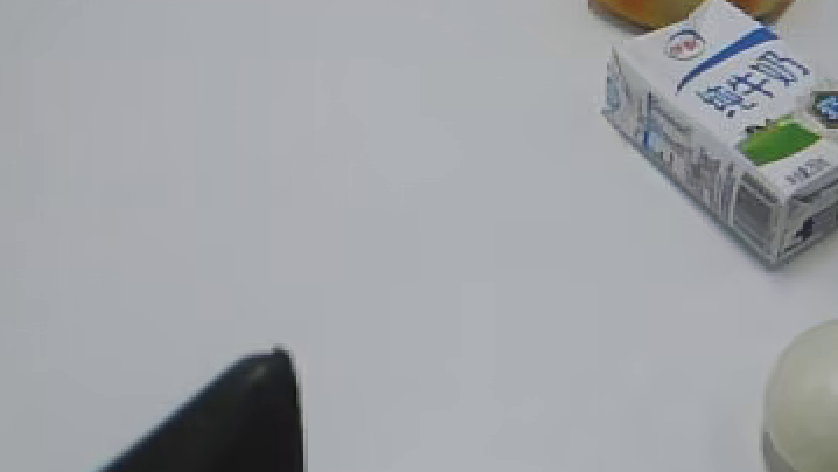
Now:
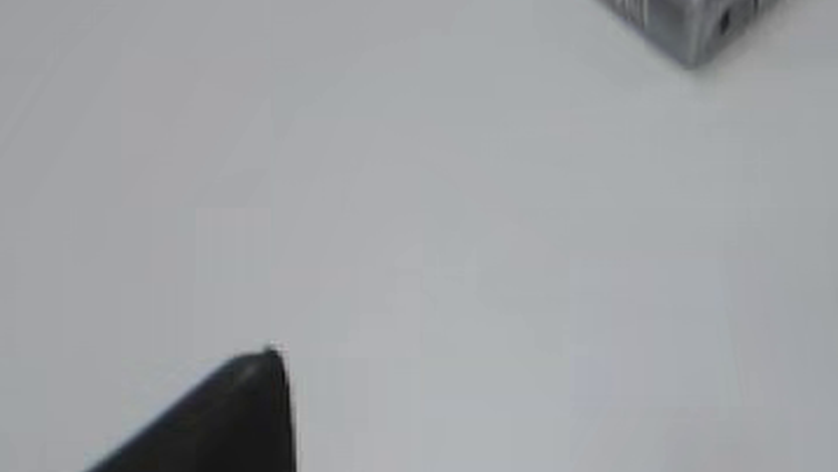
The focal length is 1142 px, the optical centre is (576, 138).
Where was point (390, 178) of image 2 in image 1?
[474, 345]
